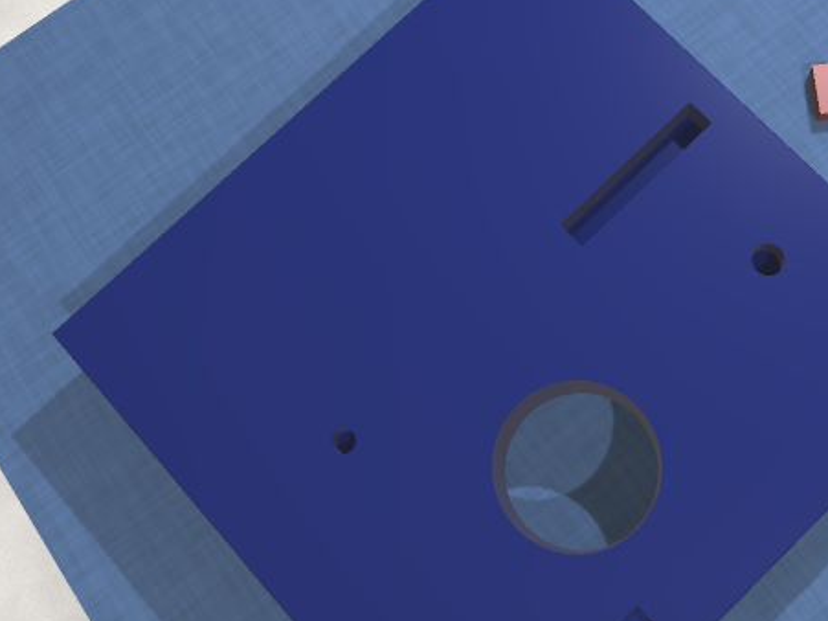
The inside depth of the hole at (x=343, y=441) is 8 mm.
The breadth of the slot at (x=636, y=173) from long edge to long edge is 10 mm.
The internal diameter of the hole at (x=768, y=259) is 10 mm.
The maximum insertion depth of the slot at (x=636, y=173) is 15 mm.
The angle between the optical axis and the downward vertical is 13°.
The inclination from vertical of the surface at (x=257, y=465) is 90°.
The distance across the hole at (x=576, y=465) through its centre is 49 mm.
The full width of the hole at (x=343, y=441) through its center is 7 mm.
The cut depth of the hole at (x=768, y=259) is 11 mm.
